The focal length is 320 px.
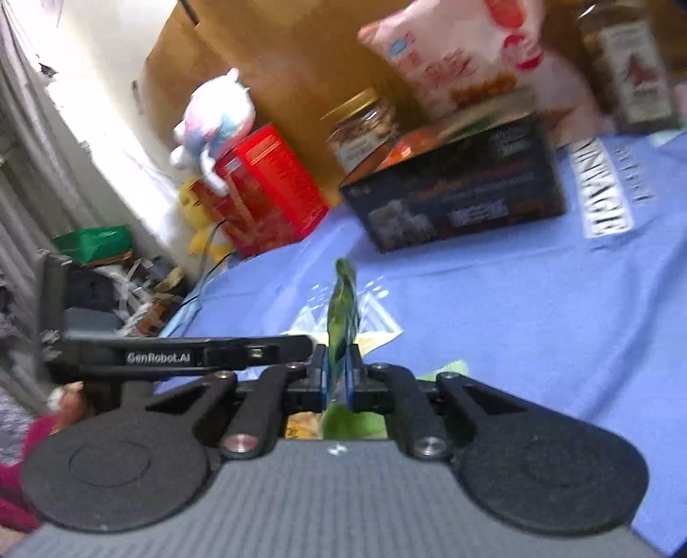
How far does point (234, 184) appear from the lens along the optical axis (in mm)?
481

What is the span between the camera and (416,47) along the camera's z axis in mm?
266

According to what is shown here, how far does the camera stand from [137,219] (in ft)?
2.438

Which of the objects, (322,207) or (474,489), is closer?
(474,489)

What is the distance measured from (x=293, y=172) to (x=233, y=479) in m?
0.499

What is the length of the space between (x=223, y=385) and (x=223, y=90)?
515 millimetres

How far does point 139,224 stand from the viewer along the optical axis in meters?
0.757

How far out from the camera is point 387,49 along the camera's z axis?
284 millimetres

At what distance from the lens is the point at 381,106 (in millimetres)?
358

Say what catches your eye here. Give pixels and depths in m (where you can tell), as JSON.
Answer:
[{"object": "plush toy", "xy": [214, 115], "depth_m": 0.417}, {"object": "printed blue cloth", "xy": [536, 309]}, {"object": "wooden panel", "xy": [300, 56]}, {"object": "red box", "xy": [266, 189], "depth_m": 0.465}]

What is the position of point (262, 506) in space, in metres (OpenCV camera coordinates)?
(-0.013, 0.038, 0.042)

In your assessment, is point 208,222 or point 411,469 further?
point 208,222

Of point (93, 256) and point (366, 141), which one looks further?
point (93, 256)

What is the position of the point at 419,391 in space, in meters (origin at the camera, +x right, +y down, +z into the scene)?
(0.021, 0.030, 0.079)

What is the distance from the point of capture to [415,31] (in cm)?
25.2

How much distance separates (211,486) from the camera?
0.045m

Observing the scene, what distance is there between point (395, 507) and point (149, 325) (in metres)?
0.922

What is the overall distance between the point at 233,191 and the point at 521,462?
0.529 metres
